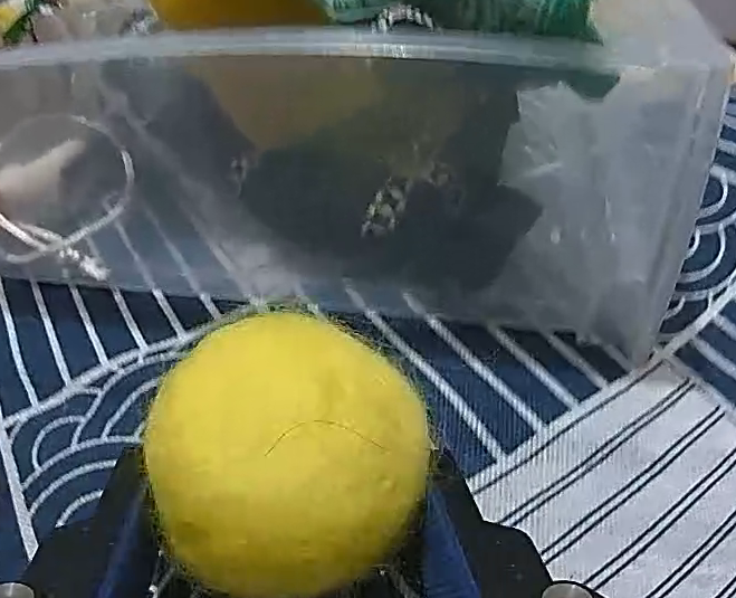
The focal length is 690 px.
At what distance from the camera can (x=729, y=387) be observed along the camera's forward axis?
0.145 m

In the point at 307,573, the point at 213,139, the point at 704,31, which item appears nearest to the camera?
the point at 307,573

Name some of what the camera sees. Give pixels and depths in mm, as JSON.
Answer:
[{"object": "yellow felt ball", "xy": [288, 449], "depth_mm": 91}]

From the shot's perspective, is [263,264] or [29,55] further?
[263,264]

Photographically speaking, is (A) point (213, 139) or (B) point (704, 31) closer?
(B) point (704, 31)

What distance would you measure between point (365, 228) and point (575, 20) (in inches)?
2.47

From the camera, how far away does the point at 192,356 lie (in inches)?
4.28

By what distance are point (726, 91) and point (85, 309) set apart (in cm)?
16.0

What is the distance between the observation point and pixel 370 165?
0.441 ft

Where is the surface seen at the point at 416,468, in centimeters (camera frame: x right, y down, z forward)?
(0.7, 2.5, 10.0)

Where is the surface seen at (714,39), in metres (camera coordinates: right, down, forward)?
(0.065, -0.047, 0.109)

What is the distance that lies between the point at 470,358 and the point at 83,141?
0.327ft

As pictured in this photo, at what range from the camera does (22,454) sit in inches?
5.60

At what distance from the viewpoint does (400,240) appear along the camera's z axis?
14.8cm

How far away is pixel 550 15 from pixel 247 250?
87mm

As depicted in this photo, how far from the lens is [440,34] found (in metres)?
0.115

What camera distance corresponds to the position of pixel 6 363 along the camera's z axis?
162 mm

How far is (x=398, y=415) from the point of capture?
0.100 meters
